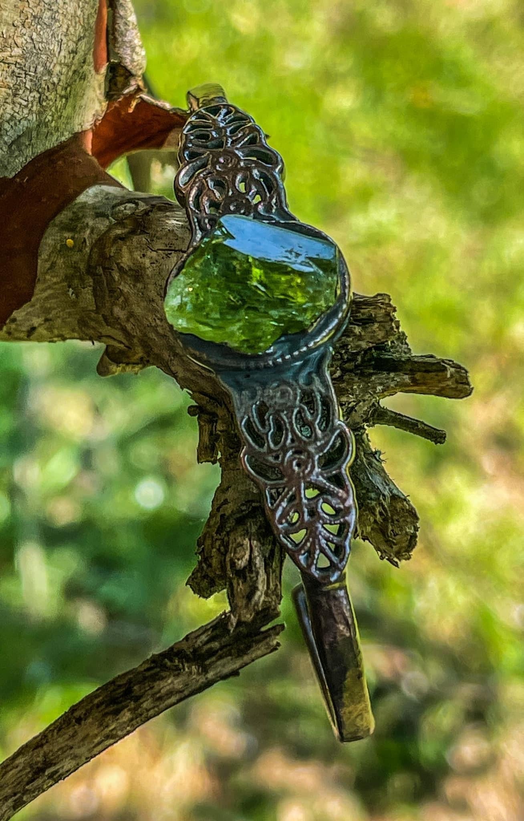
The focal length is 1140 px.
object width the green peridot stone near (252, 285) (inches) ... 0.5
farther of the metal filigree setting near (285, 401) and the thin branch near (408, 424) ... thin branch
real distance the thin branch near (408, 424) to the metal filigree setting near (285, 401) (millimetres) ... 24
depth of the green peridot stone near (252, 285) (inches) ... 4.2
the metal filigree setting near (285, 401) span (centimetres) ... 6.1
